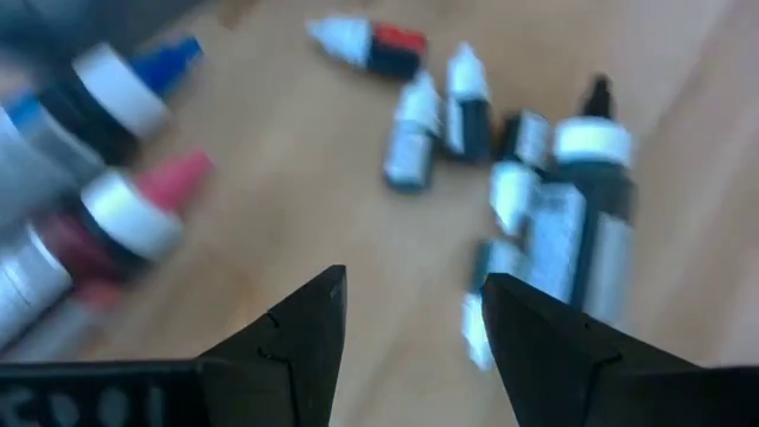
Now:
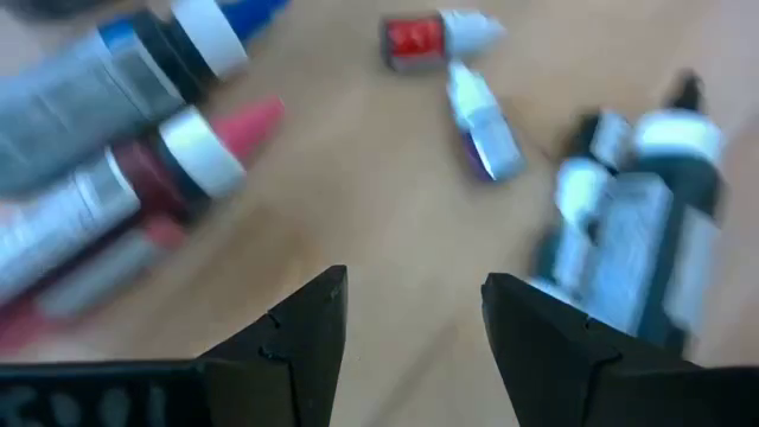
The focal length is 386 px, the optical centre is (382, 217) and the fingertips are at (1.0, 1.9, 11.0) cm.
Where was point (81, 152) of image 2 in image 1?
[4, 235]
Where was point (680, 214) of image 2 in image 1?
[594, 220]
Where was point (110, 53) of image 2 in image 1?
[19, 131]
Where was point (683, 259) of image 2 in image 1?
[600, 265]
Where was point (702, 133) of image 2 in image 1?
[613, 138]
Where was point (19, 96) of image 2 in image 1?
out of view
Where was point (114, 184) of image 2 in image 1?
[42, 262]
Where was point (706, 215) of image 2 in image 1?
[619, 218]
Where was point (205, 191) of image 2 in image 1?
[138, 254]
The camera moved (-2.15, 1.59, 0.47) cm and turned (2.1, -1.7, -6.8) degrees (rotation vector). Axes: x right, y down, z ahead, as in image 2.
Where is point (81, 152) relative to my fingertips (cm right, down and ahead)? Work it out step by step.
Match in image 1: (4, 235)
Lens distortion: small
With the camera's turn undone = (4, 235) rotated by (-2.1, 1.7, 6.8) degrees = (25, 205)
Disparity in x = 25 - 81 = -56 px
Pixels from centre = 25 - 382 = -357 px
Depth = (focal length × move right - pixels from centre × move ahead) / disparity = (386 × (-2.15) - (-357) × 0.47) / (-56) = (-829.9 - (-167.79)) / (-56) = -662.11 / (-56) = 11.8 cm
Right of the camera ≈ -9.4 cm
Down from the camera ≈ -2.0 cm
Offset = (right, down, depth) - fingertips = (-9.4, -2.0, 11.8) - (1.0, 1.9, 11.0) = (-10.4, -3.9, 0.8) cm
Between the fingers? no
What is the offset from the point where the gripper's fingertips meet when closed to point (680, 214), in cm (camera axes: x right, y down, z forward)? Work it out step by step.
Match in image 1: (594, 220)
Lens distortion: small
With the camera's turn undone = (594, 220) rotated by (-2.1, 1.7, 6.8) degrees = (607, 261)
Disparity in x = 607 - 680 = -73 px
Pixels from centre = 607 - 382 = 225 px
Depth = (focal length × move right - pixels from centre × move ahead) / disparity = (386 × (-2.15) - 225 × 0.47) / (-73) = (-829.9 - 105.75) / (-73) = -935.65 / (-73) = 12.8 cm
Right of the camera = (x - centre x) × depth / focal length = (680 - 382) × 12.8 / 386 = 9.9 cm
Down from the camera = (y - centre y) × depth / focal length = (214 - 217) × 12.8 / 386 = -0.1 cm
Offset = (right, down, depth) - fingertips = (9.9, -0.1, 12.8) - (1.0, 1.9, 11.0) = (8.9, -2.0, 1.8) cm
Between the fingers? no
